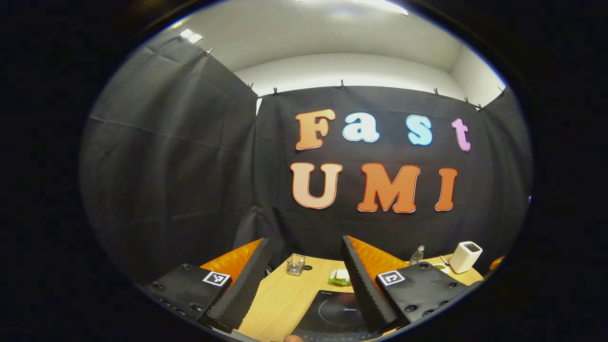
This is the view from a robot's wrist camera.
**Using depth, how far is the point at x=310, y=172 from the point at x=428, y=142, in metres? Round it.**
Roughly 0.76 m

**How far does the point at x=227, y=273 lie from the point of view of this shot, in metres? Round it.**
Roughly 0.07 m

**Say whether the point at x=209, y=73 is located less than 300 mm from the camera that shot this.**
Nope

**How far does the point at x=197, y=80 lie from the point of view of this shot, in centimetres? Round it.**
Roughly 48 cm

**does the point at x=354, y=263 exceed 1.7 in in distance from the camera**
Yep

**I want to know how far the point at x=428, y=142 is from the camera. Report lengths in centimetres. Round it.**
Roughly 67 cm

